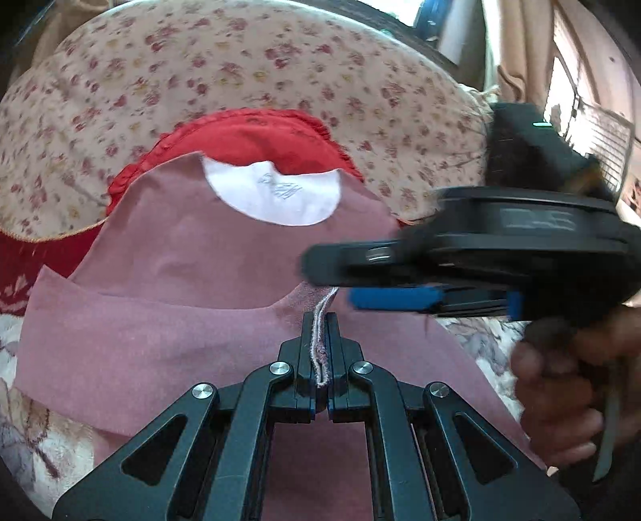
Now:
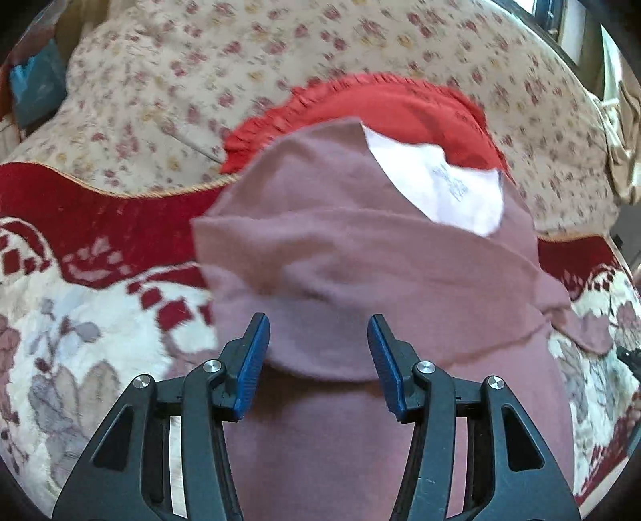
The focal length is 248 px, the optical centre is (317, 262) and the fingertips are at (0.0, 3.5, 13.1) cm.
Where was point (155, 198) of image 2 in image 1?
[57, 240]
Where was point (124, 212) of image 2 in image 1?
[36, 254]
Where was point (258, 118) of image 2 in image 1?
[133, 164]
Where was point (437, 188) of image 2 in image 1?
[262, 193]
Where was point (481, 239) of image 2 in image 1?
[311, 227]
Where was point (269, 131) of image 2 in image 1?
[137, 174]
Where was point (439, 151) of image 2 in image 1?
[267, 164]
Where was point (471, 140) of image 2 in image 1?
[306, 150]
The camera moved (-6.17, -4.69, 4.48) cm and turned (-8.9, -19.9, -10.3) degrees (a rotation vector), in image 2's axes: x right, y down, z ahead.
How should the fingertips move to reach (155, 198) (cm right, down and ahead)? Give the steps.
Match in image 1: (57, 240)
Lens distortion: too large to triangulate
Depth ≈ 24.1 cm
Right of the camera ≈ -19.2 cm
Down from the camera ≈ -7.6 cm
Offset = (right, down, depth) - fingertips = (-19.2, -7.6, 24.1) - (0.0, 3.5, 13.1) = (-19.2, -11.1, 11.0) cm
Is that point where the fingertips would close? no
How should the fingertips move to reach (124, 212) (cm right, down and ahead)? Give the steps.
Match in image 1: (36, 254)
Lens distortion: too large to triangulate
Depth ≈ 22.8 cm
Right of the camera ≈ -23.2 cm
Down from the camera ≈ -6.1 cm
Offset = (right, down, depth) - fingertips = (-23.2, -6.1, 22.8) - (0.0, 3.5, 13.1) = (-23.2, -9.6, 9.7) cm
Is that point where the fingertips would close? no
